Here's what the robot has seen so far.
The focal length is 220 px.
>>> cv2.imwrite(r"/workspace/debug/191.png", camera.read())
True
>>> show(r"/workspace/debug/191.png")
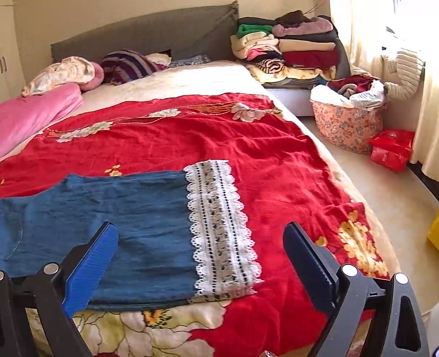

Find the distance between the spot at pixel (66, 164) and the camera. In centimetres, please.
approximately 41 cm
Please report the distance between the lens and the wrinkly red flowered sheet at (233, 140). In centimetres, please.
approximately 41 cm
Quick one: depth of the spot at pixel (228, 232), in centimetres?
approximately 24 cm
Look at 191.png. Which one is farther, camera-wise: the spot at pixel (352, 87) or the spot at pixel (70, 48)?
the spot at pixel (70, 48)
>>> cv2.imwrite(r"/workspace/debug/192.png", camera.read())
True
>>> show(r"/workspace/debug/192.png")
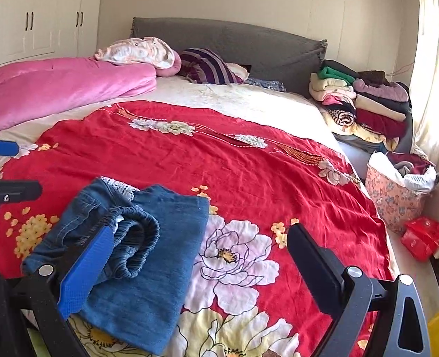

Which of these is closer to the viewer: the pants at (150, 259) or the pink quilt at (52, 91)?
the pants
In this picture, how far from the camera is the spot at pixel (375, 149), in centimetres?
approximately 136 cm
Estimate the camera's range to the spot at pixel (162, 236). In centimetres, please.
approximately 27 cm
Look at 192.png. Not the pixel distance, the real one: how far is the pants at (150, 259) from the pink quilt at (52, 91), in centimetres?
approximately 80 cm
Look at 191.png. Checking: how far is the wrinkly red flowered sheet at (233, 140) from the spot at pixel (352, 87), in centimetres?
approximately 128 cm
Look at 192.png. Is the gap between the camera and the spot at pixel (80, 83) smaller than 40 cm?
no
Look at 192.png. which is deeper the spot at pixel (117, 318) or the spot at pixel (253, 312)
the spot at pixel (253, 312)
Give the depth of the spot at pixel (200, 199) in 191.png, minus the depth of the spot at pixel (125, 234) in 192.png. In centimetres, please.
7 cm
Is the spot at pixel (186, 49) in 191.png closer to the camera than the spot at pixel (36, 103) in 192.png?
no
